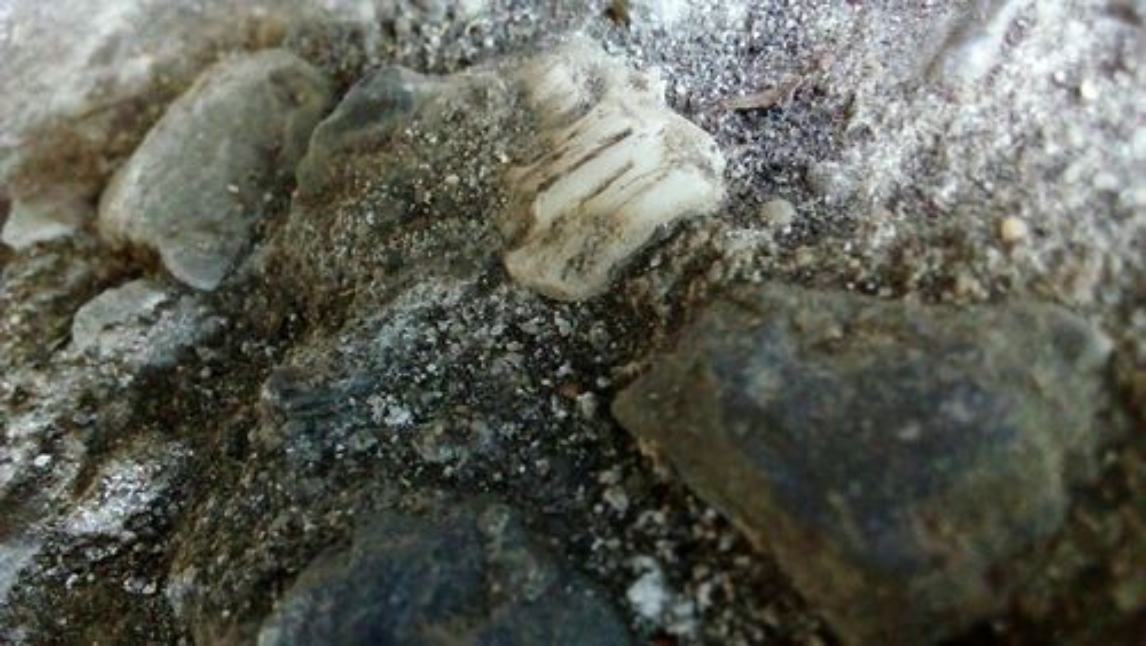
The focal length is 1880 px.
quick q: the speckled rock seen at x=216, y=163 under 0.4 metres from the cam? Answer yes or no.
Yes.

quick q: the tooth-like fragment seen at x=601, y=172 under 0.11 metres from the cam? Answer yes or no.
No.

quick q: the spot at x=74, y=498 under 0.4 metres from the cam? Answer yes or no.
Yes.

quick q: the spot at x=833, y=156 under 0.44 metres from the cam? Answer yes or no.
Yes.

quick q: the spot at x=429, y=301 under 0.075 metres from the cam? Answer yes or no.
No.

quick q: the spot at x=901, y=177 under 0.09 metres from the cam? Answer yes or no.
No.

